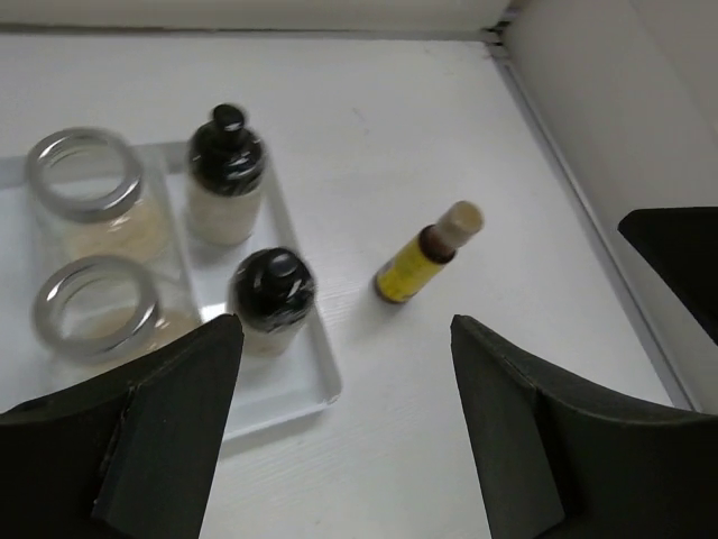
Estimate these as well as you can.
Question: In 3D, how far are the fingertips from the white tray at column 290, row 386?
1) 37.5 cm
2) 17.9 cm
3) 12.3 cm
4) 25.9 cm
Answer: 4

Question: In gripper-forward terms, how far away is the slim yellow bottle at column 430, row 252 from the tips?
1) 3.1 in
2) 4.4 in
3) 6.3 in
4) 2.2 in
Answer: 3

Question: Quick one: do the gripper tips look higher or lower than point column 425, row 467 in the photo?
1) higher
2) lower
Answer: 1

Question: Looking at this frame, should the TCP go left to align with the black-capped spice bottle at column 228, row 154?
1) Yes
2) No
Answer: 1

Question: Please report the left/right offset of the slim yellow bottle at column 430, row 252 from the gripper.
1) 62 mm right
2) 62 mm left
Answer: 1

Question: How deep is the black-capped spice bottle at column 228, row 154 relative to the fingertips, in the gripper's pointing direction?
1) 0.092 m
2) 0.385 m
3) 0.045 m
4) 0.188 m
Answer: 4

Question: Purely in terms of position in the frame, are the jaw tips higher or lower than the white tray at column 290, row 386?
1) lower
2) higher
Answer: 2

